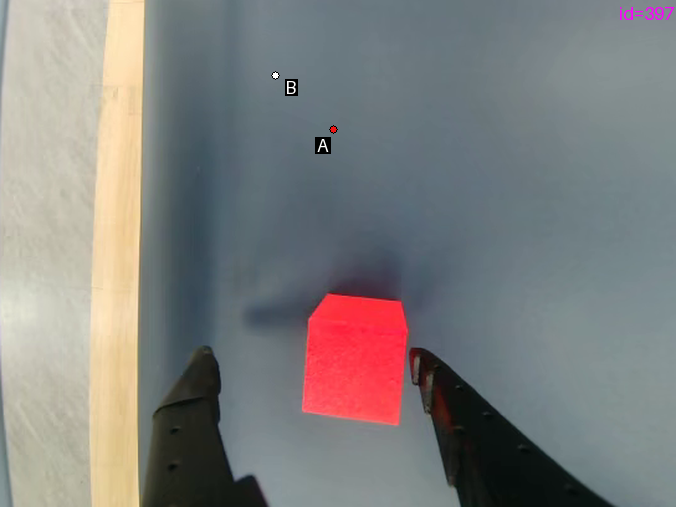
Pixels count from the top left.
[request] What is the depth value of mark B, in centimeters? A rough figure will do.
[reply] 14 cm
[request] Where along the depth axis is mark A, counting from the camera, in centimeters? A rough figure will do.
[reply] 14 cm
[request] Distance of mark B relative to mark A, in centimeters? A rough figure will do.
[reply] 4 cm
